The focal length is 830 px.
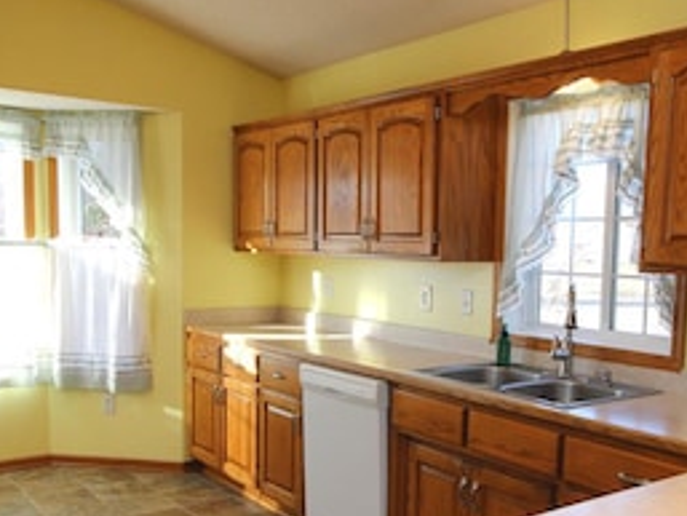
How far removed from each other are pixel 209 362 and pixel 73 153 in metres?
1.45

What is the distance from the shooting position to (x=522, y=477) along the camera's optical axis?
268cm

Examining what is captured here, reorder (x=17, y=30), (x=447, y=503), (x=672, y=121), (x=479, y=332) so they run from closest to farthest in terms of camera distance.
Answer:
(x=672, y=121) → (x=447, y=503) → (x=479, y=332) → (x=17, y=30)

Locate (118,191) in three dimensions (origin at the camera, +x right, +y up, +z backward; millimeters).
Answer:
(-1267, 360, -4972)

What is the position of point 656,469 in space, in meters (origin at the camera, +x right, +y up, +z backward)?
(0.88, -0.60, -2.22)

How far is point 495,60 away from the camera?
12.2 ft

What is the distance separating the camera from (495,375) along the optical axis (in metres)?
3.42

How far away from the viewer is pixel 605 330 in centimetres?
325

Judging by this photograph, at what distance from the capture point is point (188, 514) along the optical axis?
422 cm

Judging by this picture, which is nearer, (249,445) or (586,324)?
(586,324)

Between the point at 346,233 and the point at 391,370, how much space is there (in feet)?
3.21

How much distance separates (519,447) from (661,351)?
74cm

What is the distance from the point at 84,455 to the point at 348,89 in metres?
2.71

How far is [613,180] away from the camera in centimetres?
329

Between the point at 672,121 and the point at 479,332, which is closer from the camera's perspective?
the point at 672,121

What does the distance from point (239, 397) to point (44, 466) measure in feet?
4.96

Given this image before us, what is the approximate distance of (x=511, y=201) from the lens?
3.60 metres

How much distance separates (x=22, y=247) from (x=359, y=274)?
6.55 feet

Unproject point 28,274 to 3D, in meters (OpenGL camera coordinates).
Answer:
(-1.83, -0.12, -5.09)

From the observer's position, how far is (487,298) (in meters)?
3.73

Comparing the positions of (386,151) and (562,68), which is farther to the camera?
(386,151)

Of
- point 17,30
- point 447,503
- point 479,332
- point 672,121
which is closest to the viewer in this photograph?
point 672,121

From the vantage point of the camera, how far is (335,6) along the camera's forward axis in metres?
4.09
